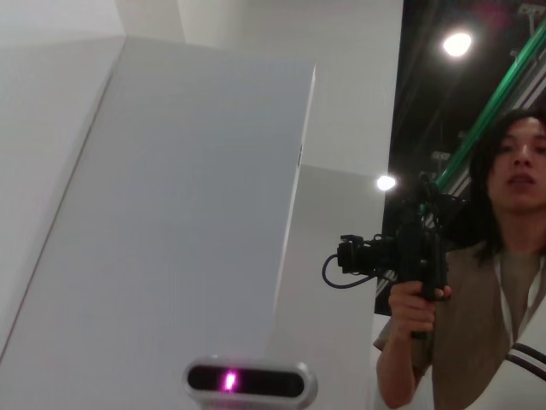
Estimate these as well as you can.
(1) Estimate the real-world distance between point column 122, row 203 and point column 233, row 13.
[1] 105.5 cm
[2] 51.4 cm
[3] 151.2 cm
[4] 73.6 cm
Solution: 3
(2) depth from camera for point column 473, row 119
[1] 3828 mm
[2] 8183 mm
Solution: 1
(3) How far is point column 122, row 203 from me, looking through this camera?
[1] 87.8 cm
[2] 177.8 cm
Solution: 1
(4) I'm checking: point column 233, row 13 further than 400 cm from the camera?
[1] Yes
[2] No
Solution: 2
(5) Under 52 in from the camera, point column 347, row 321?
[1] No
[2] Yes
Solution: 1
